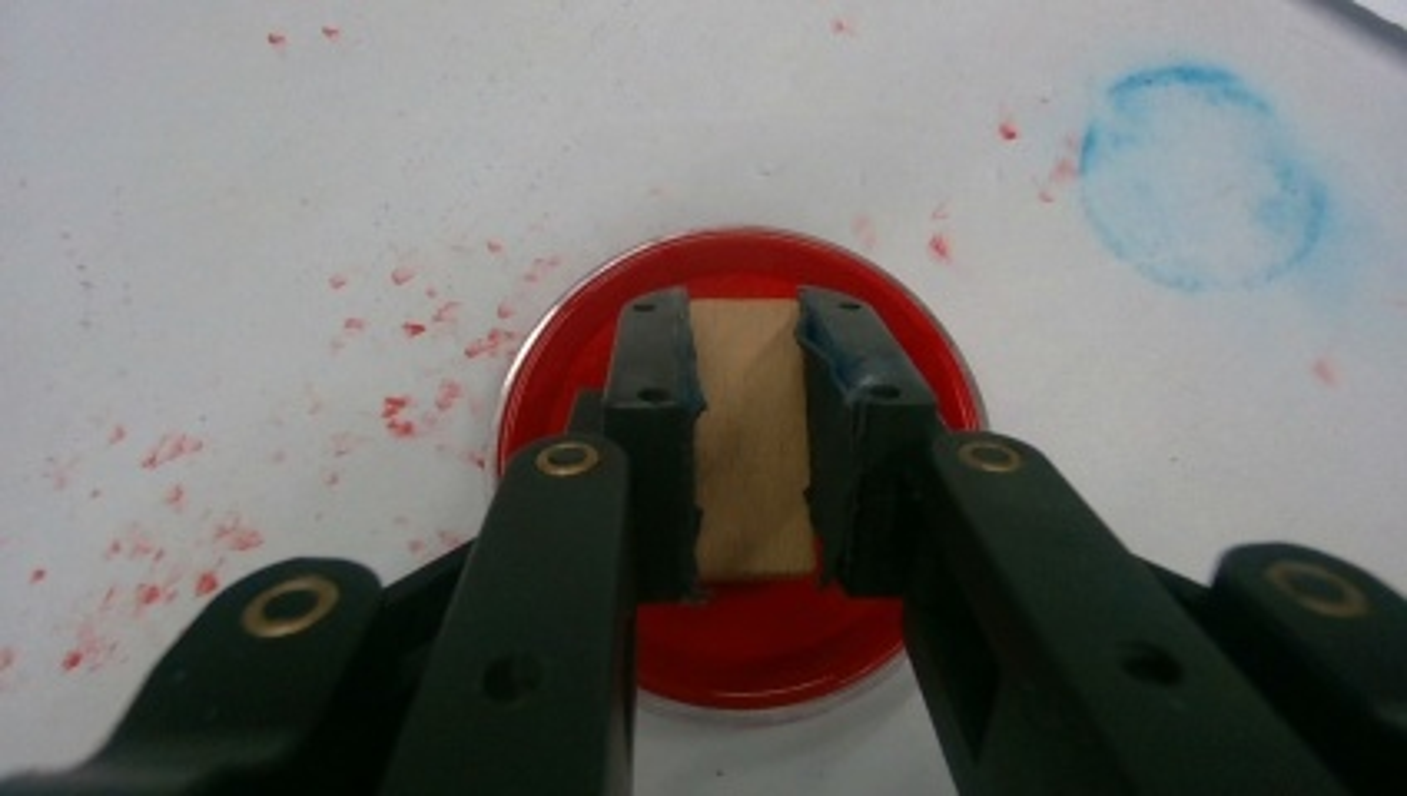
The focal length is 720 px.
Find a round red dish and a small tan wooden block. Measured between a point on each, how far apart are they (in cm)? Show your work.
Round red dish: at (768, 648), depth ≈ 10.6 cm
Small tan wooden block: at (748, 432), depth ≈ 10.4 cm
Gap across the image ≈ 3.2 cm
Depth gap = 10.6 − 10.4 = 0.2 cm
Distance = √(gap across the image² + depth gap²) = √(3.2² + 0.2²) = 3.2 cm
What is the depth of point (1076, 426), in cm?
12.7
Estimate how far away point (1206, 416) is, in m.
0.13
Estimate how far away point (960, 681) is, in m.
0.07
